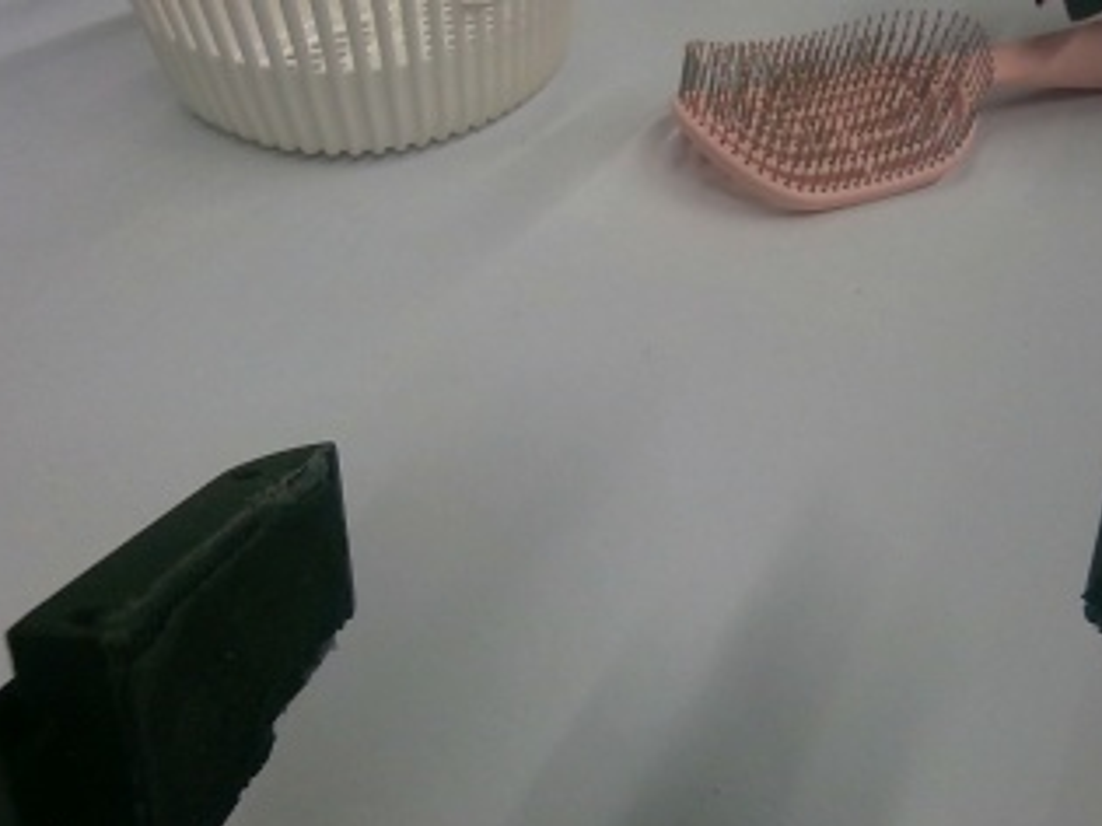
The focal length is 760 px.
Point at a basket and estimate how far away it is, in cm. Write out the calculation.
Pixel: (323, 78)
Edges: (169, 77), (547, 77)
Span in the image = 547 - 169 = 378 px
Actual span ≈ 12.1 cm
Depth = focal length * actual span / span in the image = 760 * 12.1 / 378 = 24.3 cm
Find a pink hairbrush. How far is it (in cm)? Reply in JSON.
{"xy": [827, 113], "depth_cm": 27.5}
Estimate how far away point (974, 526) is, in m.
0.19
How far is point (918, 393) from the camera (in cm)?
21.3
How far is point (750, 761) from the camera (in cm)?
14.8
